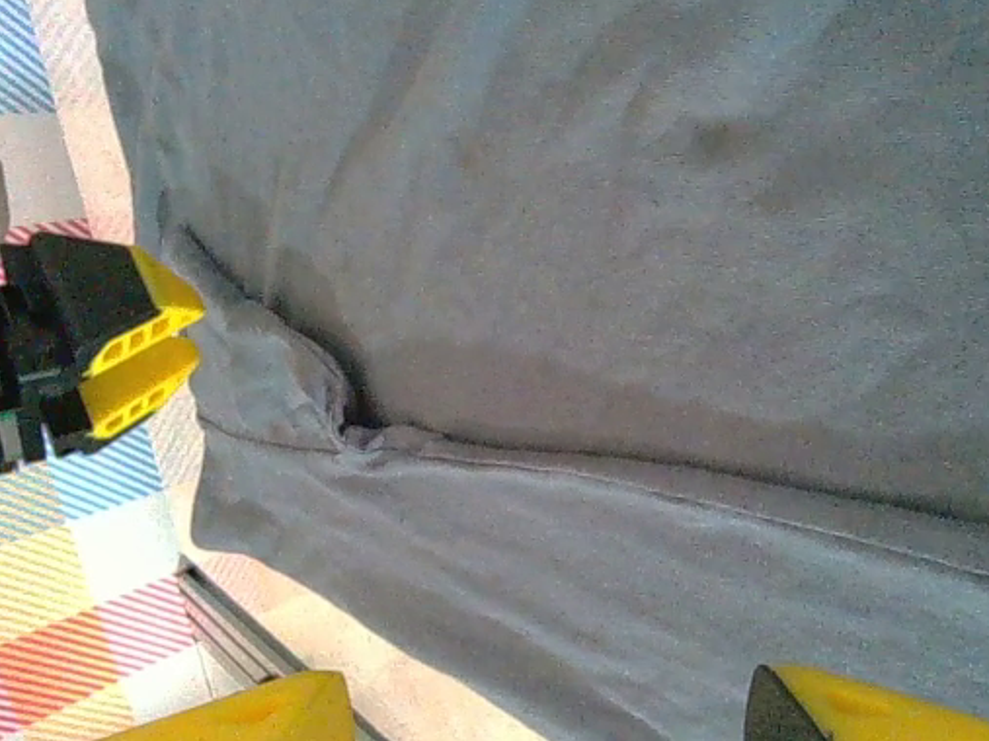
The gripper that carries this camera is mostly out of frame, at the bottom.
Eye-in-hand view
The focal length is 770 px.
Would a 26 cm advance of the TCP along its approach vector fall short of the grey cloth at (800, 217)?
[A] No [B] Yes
[A]
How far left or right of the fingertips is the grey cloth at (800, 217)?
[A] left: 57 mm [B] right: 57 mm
[B]
